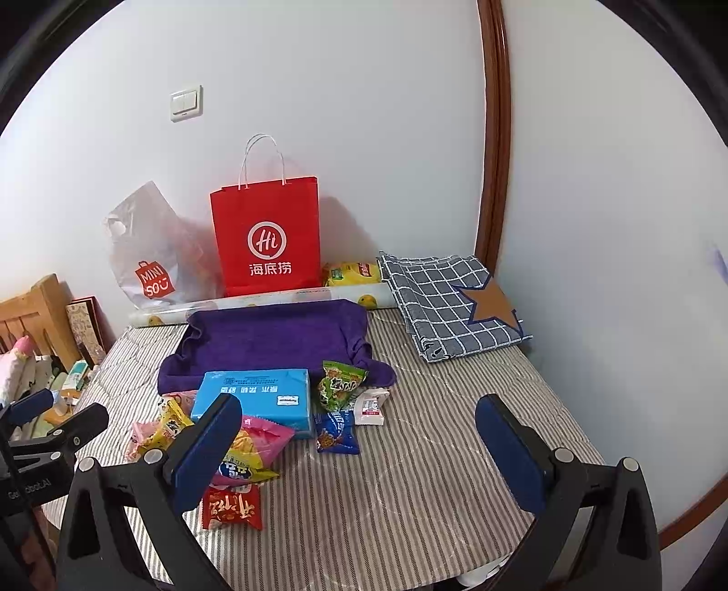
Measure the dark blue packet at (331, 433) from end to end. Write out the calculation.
Actual size ≈ 4.7 cm
Edge pixels: (316, 435), (353, 432)
Size in the image = √((353 - 316)² + (435 - 432)²) = 37 px
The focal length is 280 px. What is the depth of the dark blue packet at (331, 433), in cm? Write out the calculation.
Depth = focal length · actual size / size in the image = 280 · 4.7 / 37 = 35.6 cm
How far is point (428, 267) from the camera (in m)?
0.66
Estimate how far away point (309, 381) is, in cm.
40.3
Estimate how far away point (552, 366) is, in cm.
51.6
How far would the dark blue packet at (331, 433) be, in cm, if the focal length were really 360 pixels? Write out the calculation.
Depth = focal length · actual size / size in the image = 360 · 4.7 / 37 = 45.7 cm
